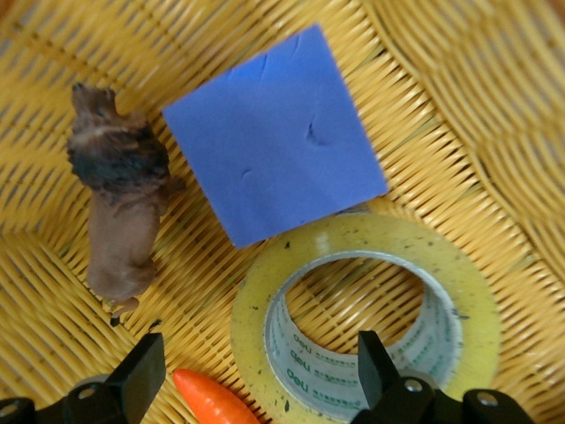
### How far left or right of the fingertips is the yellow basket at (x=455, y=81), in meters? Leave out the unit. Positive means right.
0.081

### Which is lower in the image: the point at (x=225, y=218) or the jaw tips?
the jaw tips

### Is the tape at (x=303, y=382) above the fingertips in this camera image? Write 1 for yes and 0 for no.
0

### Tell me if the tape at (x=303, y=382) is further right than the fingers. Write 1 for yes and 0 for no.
1

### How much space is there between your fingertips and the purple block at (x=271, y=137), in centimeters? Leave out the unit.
10.0

